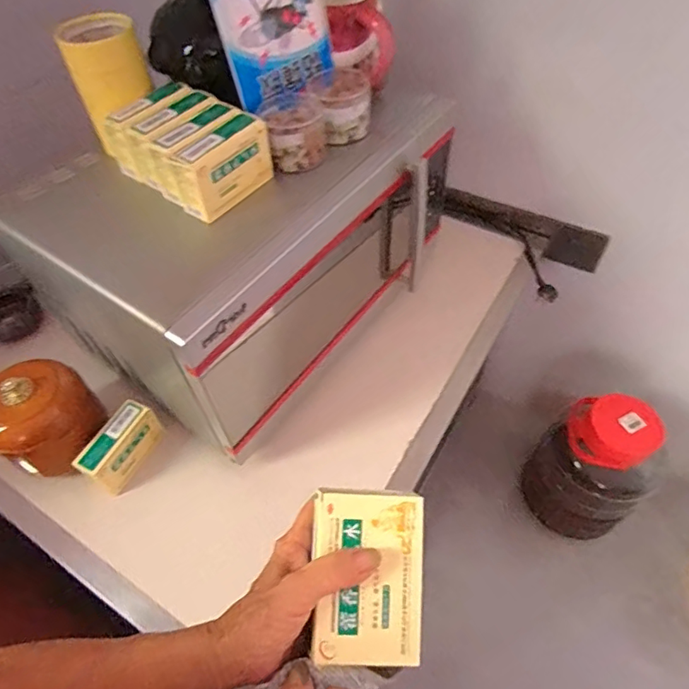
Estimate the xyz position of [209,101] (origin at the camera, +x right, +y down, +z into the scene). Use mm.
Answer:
(-153, -275, 574)

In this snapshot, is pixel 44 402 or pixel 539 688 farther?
pixel 539 688

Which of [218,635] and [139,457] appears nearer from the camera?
[218,635]

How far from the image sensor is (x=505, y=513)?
1.25 metres

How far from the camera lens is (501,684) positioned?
3.914 feet

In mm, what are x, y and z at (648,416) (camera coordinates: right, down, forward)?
(550, 131, 919)

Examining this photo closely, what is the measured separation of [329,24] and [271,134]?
0.19 metres

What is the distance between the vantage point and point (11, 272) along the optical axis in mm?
856

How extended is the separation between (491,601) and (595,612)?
0.787ft

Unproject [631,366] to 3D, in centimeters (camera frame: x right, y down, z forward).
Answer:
(65.0, 5.0, 115.4)

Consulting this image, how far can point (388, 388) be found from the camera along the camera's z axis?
2.440ft

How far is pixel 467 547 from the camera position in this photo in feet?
4.24

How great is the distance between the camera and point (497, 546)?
127.1 centimetres

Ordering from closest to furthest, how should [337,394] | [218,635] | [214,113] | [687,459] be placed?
[218,635]
[214,113]
[337,394]
[687,459]

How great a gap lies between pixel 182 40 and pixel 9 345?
0.57m

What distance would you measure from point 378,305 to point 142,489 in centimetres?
43.9

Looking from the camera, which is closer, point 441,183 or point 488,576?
point 441,183

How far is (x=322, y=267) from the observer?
89.5 cm

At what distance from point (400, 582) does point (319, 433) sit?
38.9cm

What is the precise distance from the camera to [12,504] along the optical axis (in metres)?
0.68

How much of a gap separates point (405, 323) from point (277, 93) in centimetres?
37.6

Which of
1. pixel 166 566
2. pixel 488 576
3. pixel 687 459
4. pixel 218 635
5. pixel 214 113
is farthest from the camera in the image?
pixel 488 576

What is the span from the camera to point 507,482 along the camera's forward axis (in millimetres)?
1262
